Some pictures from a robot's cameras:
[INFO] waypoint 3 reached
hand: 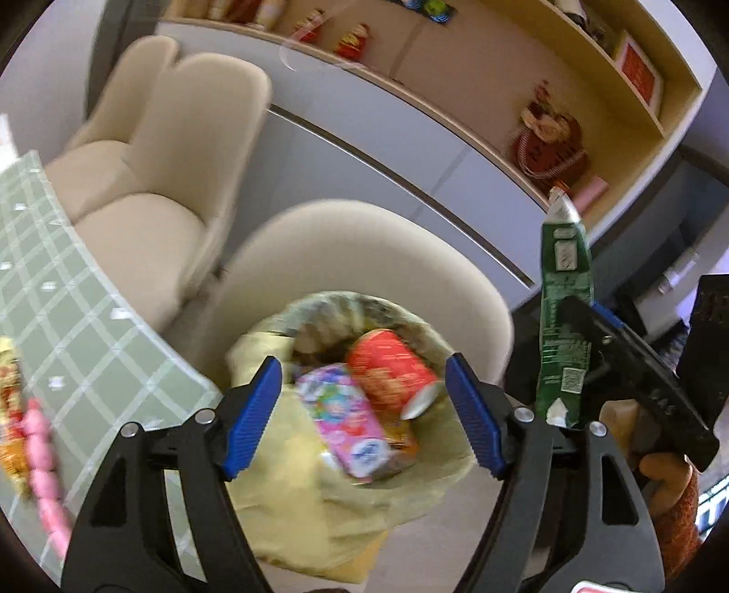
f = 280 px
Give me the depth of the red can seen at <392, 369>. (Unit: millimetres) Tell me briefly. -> Around 255 mm.
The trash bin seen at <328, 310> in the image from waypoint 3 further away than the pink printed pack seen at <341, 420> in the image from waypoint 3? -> Yes.
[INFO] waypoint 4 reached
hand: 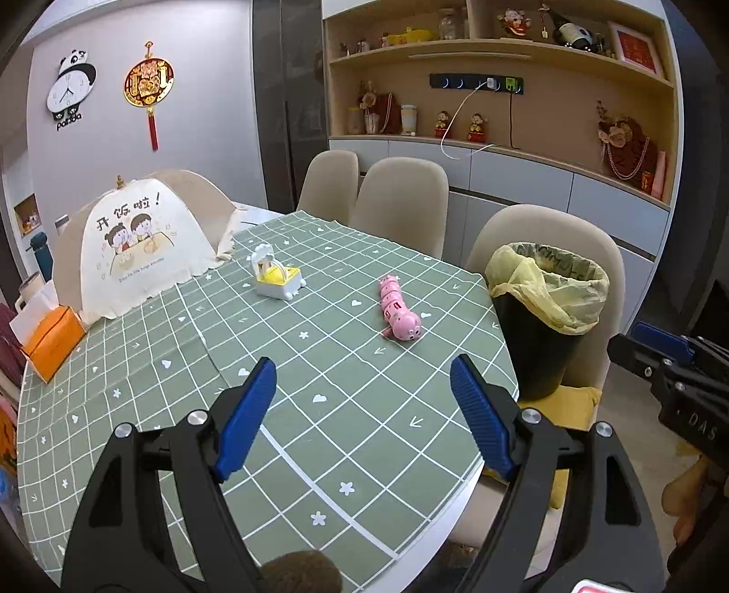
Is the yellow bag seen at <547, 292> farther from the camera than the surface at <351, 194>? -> No.
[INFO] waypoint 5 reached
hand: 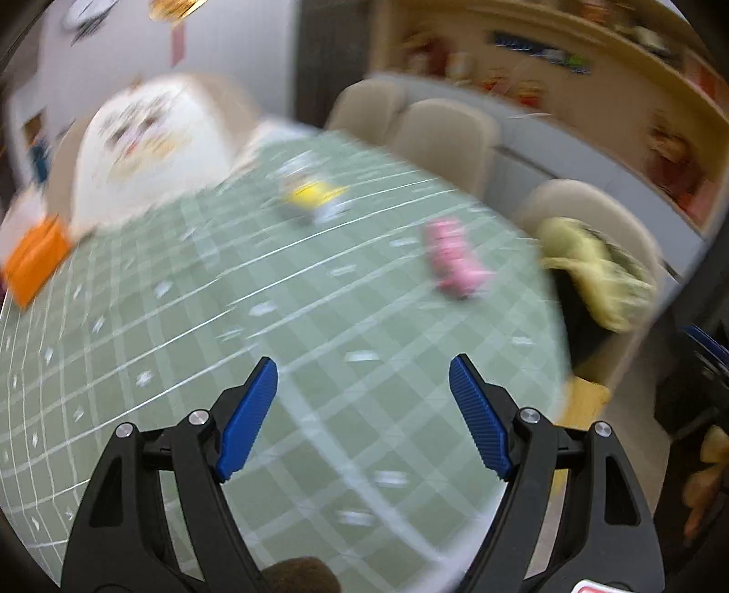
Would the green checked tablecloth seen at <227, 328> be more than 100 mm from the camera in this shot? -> Yes.
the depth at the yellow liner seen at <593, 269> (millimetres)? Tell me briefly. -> 271 mm from the camera.
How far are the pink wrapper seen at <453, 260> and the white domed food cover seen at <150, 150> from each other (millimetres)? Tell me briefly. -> That's roughly 539 mm.
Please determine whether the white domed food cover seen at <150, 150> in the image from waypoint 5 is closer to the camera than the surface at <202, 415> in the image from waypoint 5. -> No.
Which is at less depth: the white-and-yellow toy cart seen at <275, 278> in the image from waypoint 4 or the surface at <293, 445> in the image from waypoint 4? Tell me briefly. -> It's the surface at <293, 445> in the image from waypoint 4.
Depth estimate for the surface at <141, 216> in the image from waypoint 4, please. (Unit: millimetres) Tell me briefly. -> 464 mm from the camera.
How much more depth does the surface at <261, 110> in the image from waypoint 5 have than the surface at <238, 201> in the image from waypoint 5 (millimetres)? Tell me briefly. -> My estimate is 1243 mm.
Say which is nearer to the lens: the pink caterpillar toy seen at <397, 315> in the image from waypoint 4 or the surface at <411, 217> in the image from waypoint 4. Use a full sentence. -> The nearer one is the pink caterpillar toy seen at <397, 315> in the image from waypoint 4.
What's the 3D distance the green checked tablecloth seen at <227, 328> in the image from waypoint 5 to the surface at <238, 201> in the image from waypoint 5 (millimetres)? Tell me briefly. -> That's roughly 243 mm.
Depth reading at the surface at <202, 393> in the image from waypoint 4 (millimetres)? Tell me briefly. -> About 290 mm from the camera.
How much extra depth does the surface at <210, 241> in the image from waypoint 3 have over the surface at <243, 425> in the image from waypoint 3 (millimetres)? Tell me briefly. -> It's 533 mm deeper.
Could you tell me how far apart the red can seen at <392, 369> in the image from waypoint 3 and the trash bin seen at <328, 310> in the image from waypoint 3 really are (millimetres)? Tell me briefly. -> It's about 86 mm.
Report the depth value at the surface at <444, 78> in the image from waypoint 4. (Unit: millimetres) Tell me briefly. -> About 1051 mm.
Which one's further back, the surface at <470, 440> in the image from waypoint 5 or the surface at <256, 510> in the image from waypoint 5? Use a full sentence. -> I'd go with the surface at <470, 440> in the image from waypoint 5.
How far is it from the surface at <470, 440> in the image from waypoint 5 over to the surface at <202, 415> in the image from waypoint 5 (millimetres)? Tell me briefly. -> approx 204 mm
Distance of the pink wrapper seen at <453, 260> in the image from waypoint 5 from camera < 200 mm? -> No.
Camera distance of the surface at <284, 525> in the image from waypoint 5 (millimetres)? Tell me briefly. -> It's 140 mm away.
